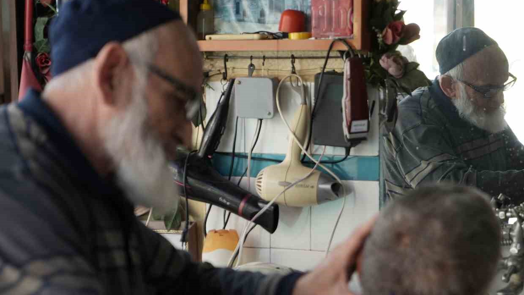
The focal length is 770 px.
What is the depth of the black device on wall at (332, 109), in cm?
219.1
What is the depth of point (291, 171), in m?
2.21
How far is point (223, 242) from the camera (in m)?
2.28
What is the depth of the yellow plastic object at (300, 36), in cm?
215.8
